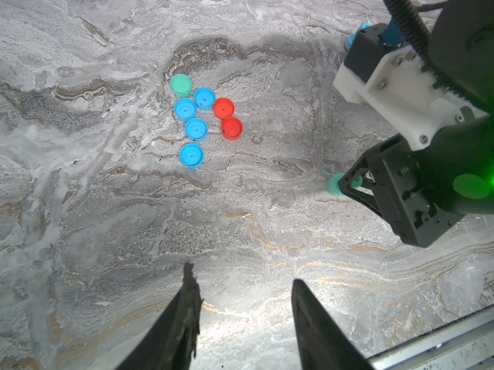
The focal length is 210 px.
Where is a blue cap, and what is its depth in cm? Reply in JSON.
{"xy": [191, 153], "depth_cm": 24.0}
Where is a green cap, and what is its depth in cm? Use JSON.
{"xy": [180, 82], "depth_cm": 26.0}
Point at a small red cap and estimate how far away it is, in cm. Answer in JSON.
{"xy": [232, 127], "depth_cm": 25.4}
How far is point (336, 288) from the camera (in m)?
0.23
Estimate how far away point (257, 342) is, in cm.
20.8
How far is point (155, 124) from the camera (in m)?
0.24
